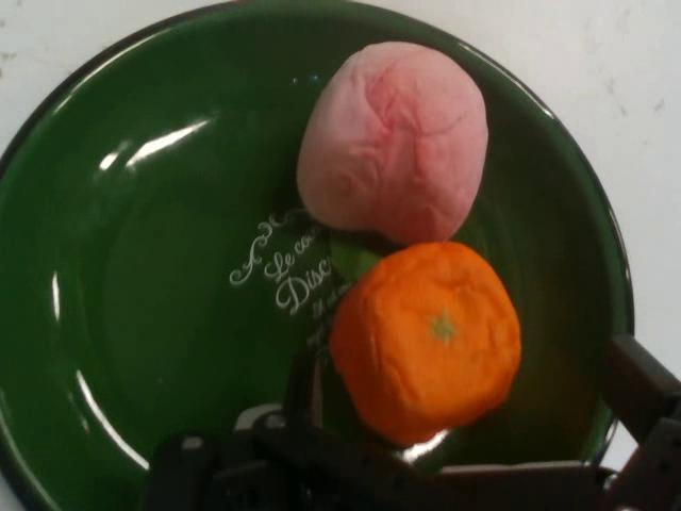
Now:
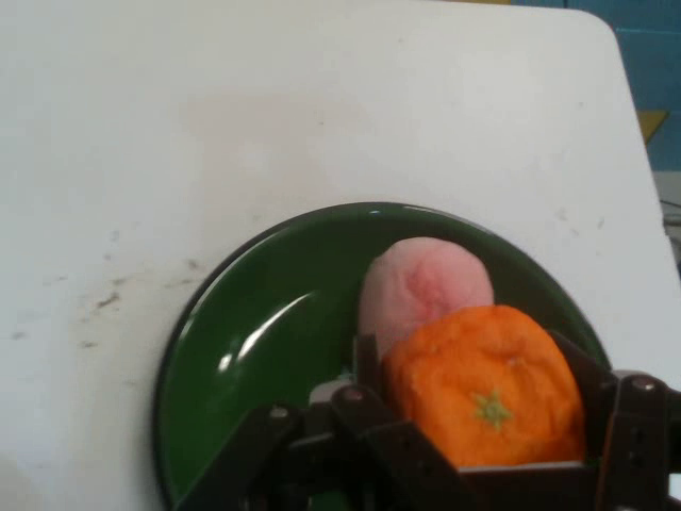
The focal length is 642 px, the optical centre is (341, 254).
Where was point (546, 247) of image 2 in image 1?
[570, 114]
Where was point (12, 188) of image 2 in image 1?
out of view
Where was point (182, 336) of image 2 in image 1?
[43, 119]
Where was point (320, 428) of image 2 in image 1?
on the gripper
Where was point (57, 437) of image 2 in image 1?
out of view
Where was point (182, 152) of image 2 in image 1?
out of view
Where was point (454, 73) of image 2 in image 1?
out of view
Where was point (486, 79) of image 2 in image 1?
out of view
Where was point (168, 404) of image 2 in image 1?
[4, 202]
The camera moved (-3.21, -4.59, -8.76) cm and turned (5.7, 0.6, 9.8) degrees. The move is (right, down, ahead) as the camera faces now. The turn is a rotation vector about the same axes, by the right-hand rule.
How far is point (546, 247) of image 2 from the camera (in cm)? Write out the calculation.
Same point in image 1: (570, 114)
Lens distortion: small
With the camera's turn undone = (570, 114) rotated by (-5.7, -0.6, -9.8) degrees = (537, 144)
Parallax in y = 144 - 247 = -103 px
Pixels from centre = 144 - 254 = -110 px
Depth = (focal length * move down - pixels from centre * move ahead) / parallax = (642 * (-4.59) - (-110) * (-8.76)) / (-103) = (-2946.78 - 963.6) / (-103) = -3910.38 / (-103) = 38.0 cm
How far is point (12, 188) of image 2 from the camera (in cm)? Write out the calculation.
Same point in image 1: out of view, so can't triangulate
Depth by eye: about 38.1 cm
